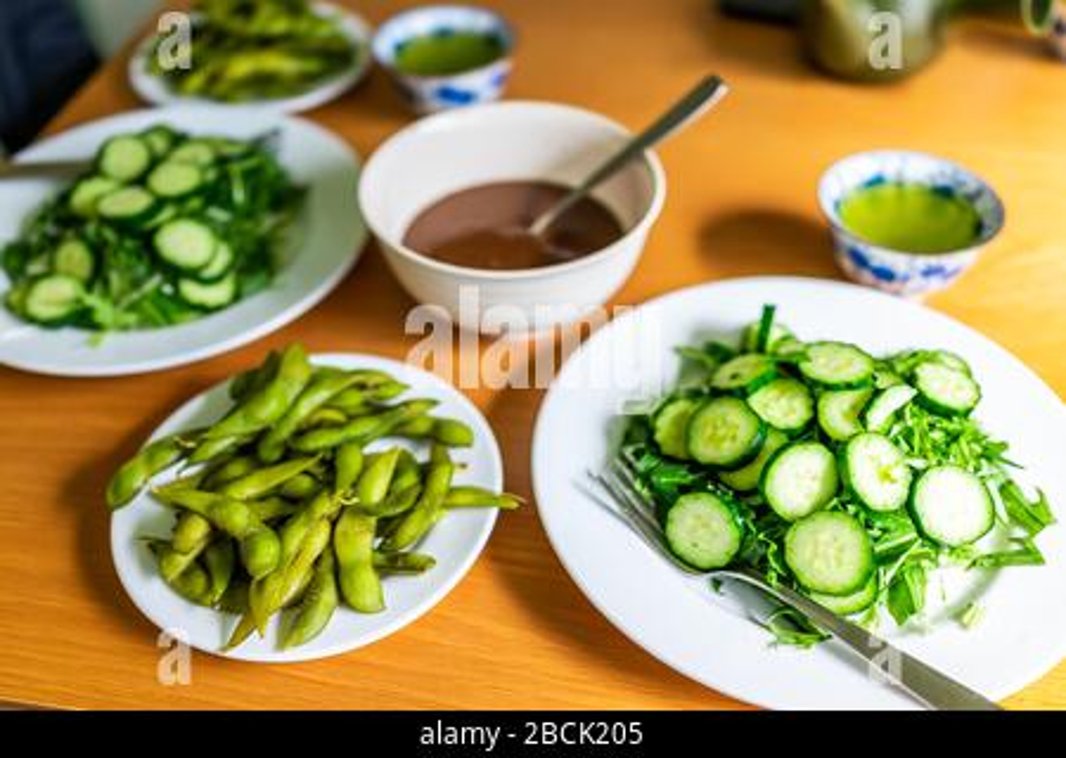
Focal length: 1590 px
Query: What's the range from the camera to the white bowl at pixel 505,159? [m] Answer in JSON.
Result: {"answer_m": 0.809}
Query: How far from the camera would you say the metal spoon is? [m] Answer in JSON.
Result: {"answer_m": 0.768}
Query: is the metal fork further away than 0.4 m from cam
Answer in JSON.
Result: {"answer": true}
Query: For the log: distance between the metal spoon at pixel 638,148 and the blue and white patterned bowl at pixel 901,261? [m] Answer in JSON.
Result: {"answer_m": 0.136}
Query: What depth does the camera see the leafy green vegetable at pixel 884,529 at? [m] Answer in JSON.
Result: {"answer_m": 0.634}
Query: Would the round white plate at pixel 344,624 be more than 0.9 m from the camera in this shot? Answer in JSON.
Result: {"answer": false}
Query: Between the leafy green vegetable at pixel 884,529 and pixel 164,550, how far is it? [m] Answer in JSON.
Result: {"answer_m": 0.290}
